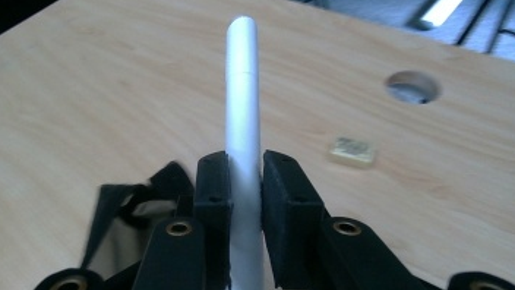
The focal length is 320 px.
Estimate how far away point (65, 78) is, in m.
0.41
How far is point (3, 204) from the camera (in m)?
0.31
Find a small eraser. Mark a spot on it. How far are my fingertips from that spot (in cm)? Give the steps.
Where the fingertips would meet: pixel (238, 183), depth ≈ 11.2 cm
Small eraser: pixel (351, 153), depth ≈ 27.3 cm
Ahead = object depth − fingertip depth = 27.3 − 11.2 = 16.1 cm
Right of the fingertips ≈ 11.0 cm
Down from the fingertips ≈ -1.7 cm
Distance = √(ahead² + right² + down²) = √(16.1² + 11.0² + (-1.7)²) = 19.6 cm
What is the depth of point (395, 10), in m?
1.36
